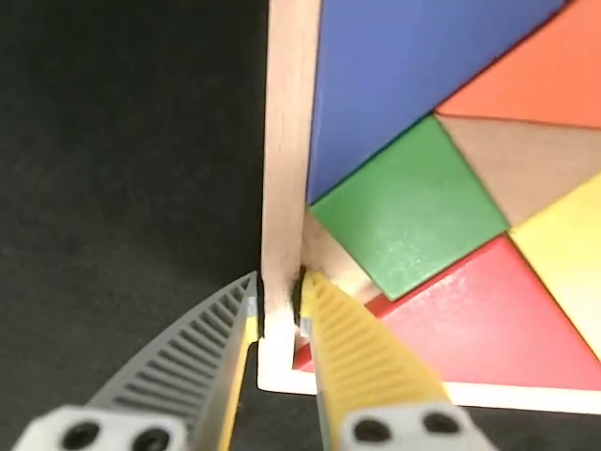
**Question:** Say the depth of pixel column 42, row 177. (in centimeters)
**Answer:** 11.1 cm, roughly.

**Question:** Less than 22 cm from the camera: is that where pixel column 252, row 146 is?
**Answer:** Yes

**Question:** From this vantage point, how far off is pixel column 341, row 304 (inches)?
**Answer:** 4.1 in or so.

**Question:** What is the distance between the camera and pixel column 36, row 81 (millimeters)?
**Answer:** Roughly 102 mm from the viewpoint.

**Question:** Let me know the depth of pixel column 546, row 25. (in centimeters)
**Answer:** Roughly 9.1 cm.

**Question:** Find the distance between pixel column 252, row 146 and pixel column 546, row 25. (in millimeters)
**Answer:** Close to 70 mm.

